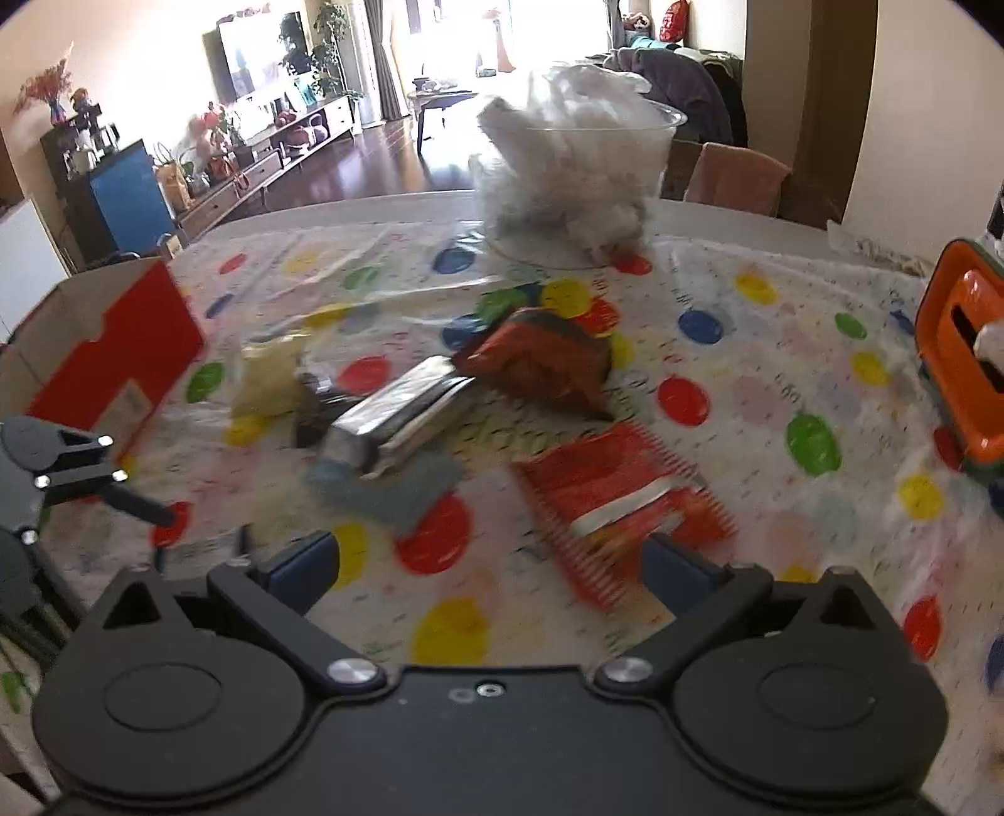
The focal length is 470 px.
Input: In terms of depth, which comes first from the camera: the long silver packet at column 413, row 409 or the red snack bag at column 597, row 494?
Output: The red snack bag
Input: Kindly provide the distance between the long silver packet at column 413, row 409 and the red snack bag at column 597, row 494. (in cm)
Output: 12 centimetres
